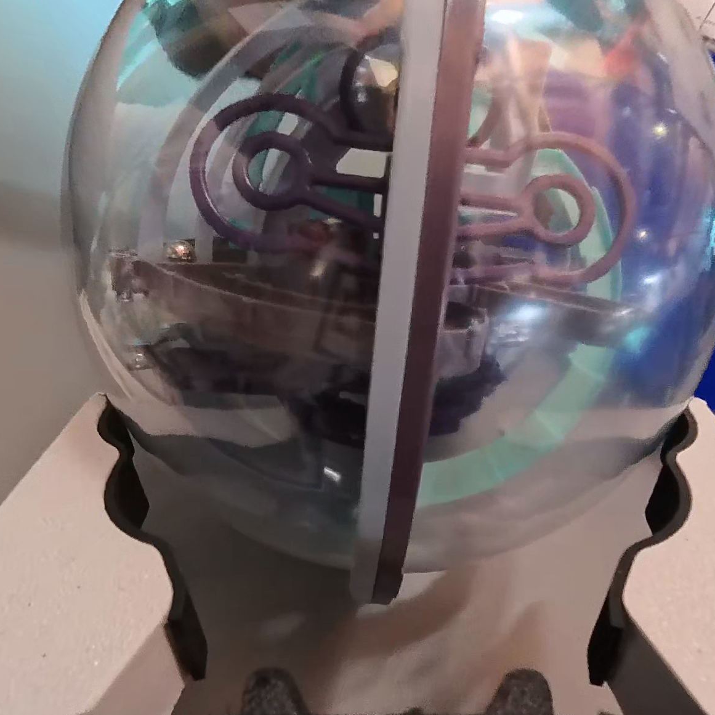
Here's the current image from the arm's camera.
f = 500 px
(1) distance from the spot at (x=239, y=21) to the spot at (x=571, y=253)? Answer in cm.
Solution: ~6.3 centimeters
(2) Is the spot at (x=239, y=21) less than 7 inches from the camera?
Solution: yep
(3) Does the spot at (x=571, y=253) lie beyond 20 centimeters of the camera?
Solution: nope
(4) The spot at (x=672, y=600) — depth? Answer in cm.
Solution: About 6.2 centimeters.
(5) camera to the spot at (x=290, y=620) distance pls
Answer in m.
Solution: 0.152 meters from the camera.
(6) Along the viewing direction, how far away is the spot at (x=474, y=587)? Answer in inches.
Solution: 6.6 inches or so.
